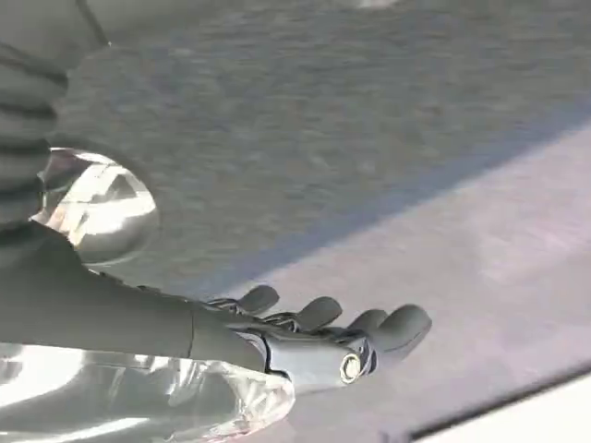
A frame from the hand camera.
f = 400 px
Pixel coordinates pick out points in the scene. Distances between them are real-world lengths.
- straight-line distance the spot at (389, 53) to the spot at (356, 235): 19.5 inches
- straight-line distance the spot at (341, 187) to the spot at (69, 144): 25.4 inches
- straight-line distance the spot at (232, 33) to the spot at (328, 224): 21.2 inches
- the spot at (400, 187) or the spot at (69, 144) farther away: the spot at (400, 187)
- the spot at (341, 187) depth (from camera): 41.7 inches
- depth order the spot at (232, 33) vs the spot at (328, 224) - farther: the spot at (328, 224)
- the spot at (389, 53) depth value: 34.9 inches
